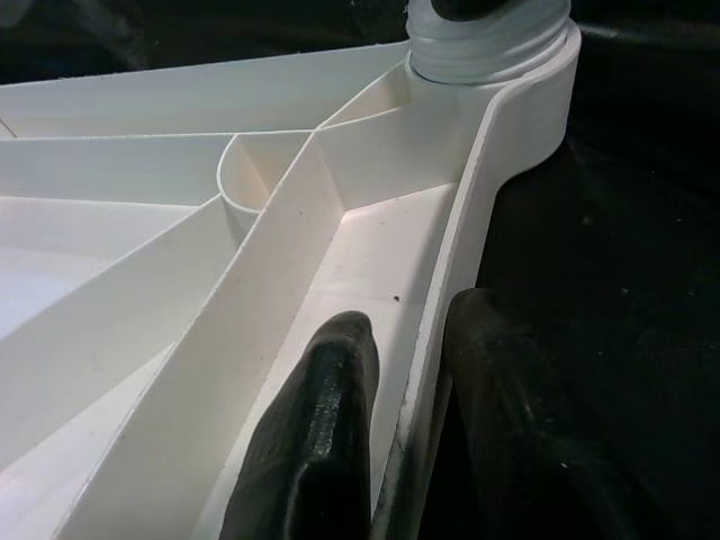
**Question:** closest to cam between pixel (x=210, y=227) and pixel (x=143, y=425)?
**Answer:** pixel (x=143, y=425)

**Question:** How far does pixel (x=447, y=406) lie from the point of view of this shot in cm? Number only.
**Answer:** 9.7

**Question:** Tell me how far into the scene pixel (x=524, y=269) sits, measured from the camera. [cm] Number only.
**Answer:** 13.4

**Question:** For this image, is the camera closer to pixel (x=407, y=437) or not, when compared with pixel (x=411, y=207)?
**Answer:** Yes

